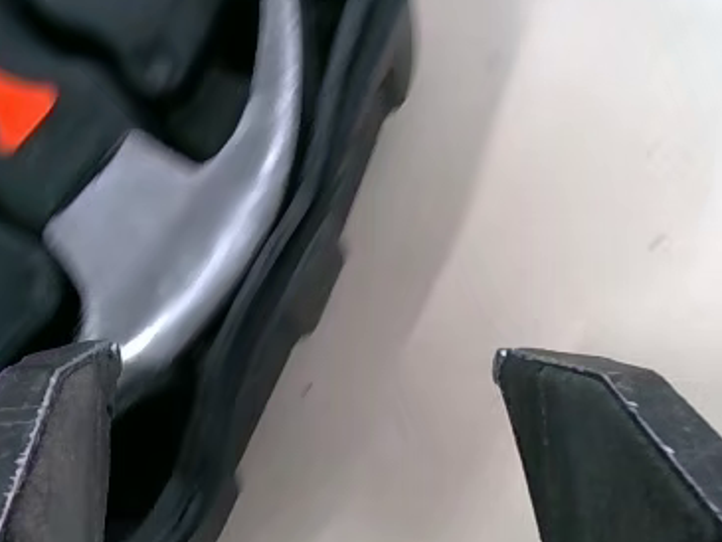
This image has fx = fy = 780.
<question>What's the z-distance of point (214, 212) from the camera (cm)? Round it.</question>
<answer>12 cm</answer>
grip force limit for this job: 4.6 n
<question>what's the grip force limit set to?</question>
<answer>4.6 n</answer>
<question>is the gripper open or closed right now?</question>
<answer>the gripper is open.</answer>
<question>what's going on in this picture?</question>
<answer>a wrist camera view looks down past two dark gripper fingers at a pale surface, with a shiny silver metal piece set in a black case or tray on the left.</answer>
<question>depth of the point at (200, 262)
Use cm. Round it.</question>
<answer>12 cm</answer>
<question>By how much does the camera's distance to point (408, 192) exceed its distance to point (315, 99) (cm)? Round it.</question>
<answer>2 cm</answer>
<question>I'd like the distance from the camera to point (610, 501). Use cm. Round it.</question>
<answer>8 cm</answer>
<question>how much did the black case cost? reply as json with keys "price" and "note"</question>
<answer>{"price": null, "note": "can't tell the price from a photo"}</answer>
